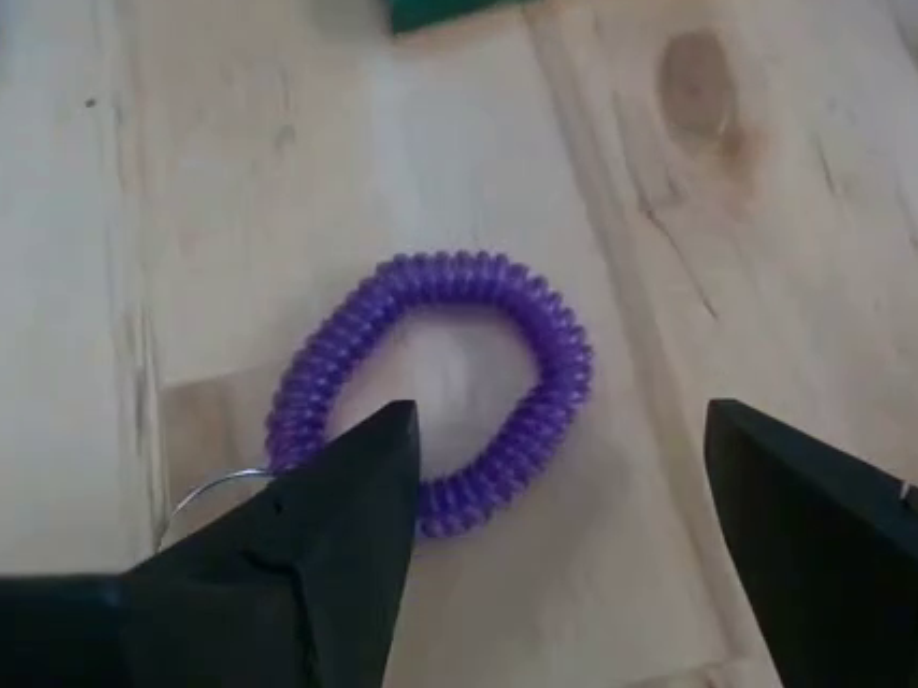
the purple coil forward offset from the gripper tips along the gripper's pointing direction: 2 centimetres
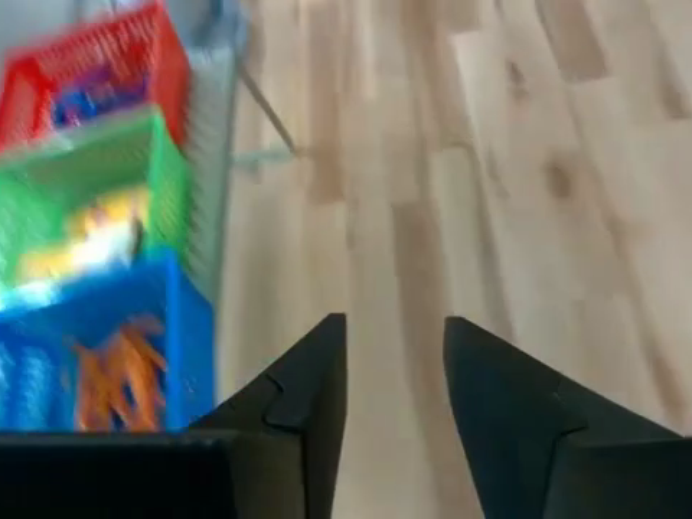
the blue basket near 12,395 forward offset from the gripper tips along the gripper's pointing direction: 15 centimetres
